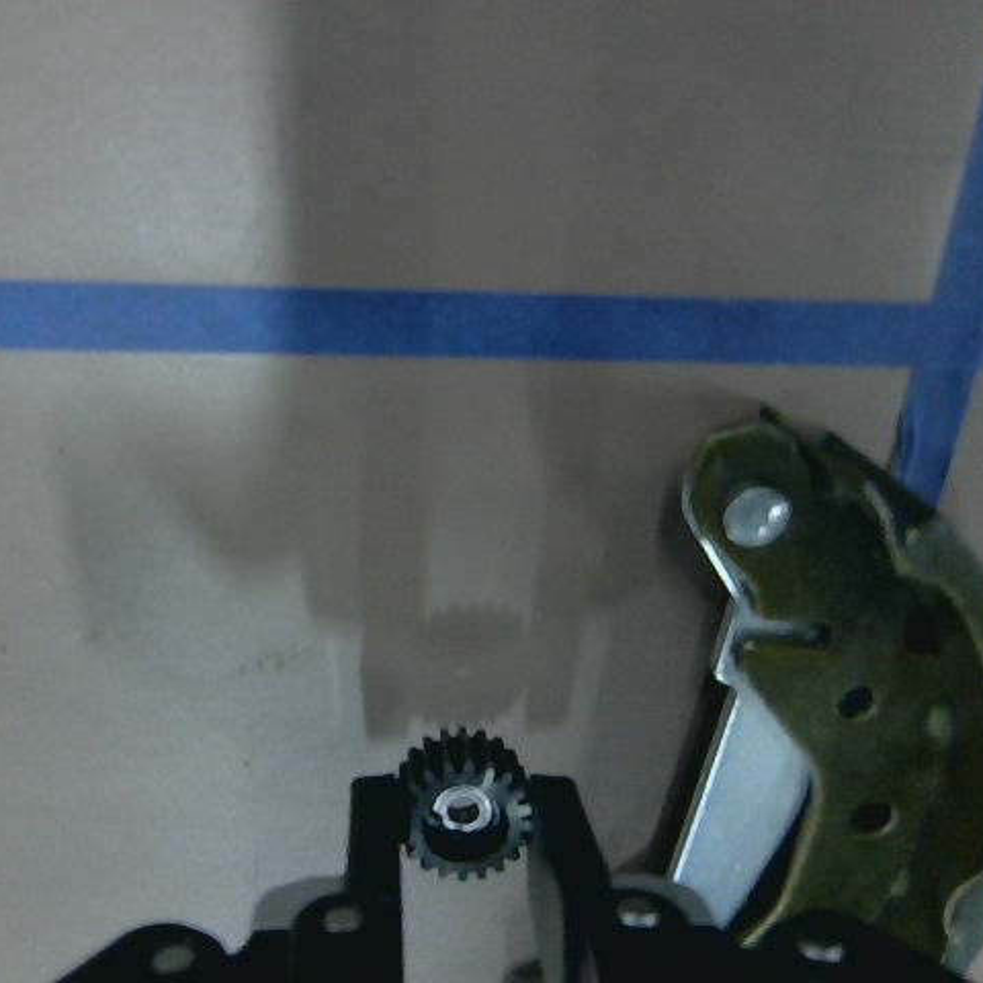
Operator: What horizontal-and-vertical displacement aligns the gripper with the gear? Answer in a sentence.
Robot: The horizontal and vertical correction to target the gear is 0.1 centimetres right and 0.7 centimetres up.
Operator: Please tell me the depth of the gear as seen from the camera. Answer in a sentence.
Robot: The distance between the lens and the gear is 15.2 centimetres.
